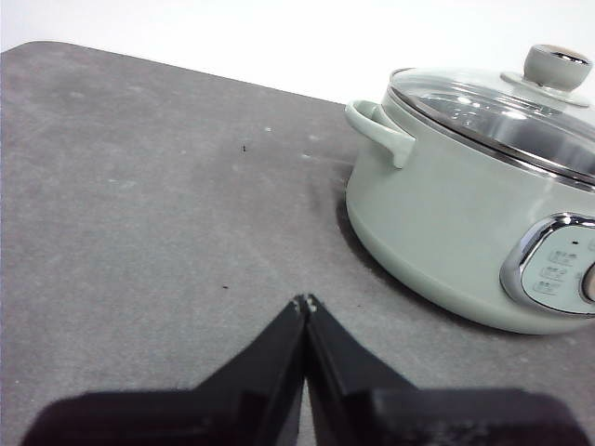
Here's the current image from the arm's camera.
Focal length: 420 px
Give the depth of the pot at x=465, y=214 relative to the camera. Approx. 11.3 inches.
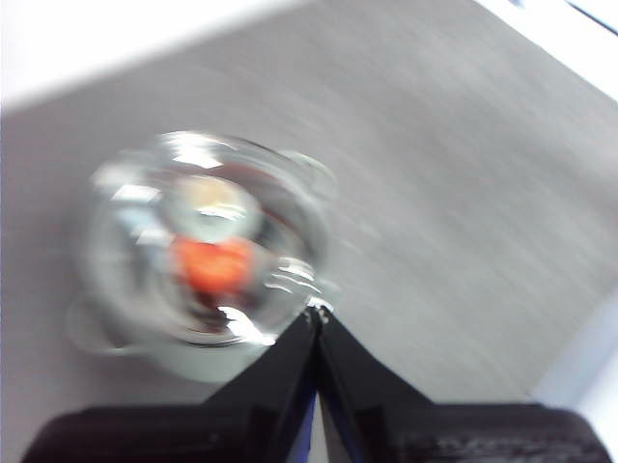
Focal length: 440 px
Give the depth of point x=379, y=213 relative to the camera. Approx. 25.5 inches.
